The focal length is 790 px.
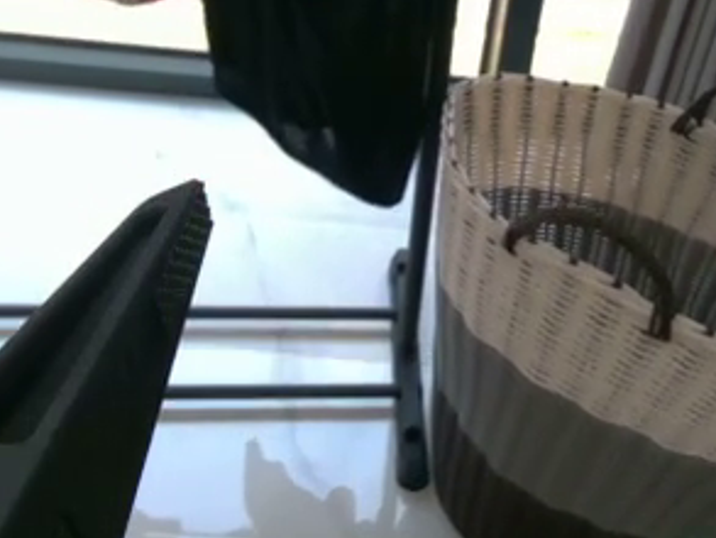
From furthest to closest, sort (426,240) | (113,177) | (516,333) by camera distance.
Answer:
(113,177)
(426,240)
(516,333)

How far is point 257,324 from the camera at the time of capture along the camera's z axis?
1168 millimetres

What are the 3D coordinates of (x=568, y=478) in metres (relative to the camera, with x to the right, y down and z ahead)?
(0.196, 0.193, 0.725)

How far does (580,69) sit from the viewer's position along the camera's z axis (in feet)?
4.881

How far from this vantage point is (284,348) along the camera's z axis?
3.701ft

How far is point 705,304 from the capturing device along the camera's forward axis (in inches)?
34.22

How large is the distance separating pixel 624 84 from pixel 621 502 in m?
0.788

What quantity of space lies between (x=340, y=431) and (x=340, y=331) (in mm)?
171

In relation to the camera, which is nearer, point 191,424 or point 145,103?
point 191,424

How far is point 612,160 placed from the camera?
862mm

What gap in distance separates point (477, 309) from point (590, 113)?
275mm

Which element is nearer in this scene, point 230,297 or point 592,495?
point 592,495

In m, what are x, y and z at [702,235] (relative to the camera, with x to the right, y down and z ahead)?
(0.384, -0.036, 0.842)

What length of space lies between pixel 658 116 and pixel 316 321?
0.574 meters

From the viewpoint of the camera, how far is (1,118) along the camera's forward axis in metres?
1.519

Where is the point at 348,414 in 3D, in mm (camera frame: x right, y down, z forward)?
(-10, 189, 1053)

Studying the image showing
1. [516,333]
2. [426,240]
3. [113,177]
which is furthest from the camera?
[113,177]

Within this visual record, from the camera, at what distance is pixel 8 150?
1.457 m

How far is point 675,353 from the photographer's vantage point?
1.912 feet

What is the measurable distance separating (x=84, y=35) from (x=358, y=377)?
3.171 feet

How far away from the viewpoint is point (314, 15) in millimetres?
676

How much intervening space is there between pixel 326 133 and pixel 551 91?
250 mm

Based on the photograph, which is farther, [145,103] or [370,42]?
[145,103]
